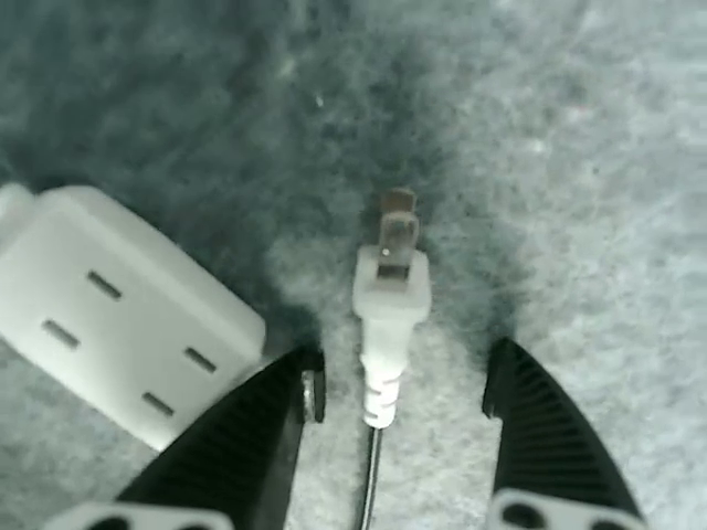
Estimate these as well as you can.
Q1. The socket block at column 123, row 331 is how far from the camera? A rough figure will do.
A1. 0.09 m from the camera.

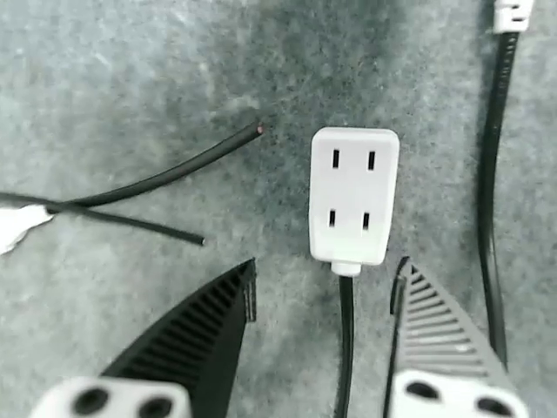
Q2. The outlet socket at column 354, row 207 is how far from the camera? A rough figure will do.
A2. 0.14 m from the camera.

